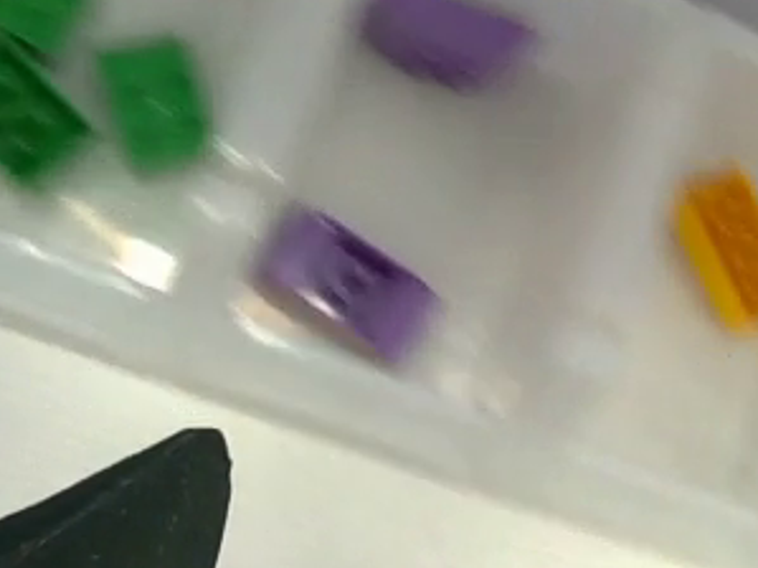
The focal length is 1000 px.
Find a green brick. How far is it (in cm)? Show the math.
Position in the image: (150, 79)
Endpoints: (140, 43), (175, 165)
Size in the image = √((175 − 140)² + (165 − 43)²) = 127 px
Real size ≈ 4.5 cm
Depth = focal length × real size / size in the image = 1000 × 4.5 / 127 = 35.4 cm
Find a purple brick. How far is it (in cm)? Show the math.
Position in the image: (330, 275)
Endpoints: (326, 322), (369, 244)
Size in the image = √((369 − 326)² + (322 − 244)²) = 89 px
Real size ≈ 3.3 cm
Depth = focal length × real size / size in the image = 1000 × 3.3 / 89 = 37.1 cm
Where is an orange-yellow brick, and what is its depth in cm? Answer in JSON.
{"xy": [721, 224], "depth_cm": 40.7}
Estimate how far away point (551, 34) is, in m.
0.381
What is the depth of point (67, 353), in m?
0.344
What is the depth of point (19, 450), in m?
0.336
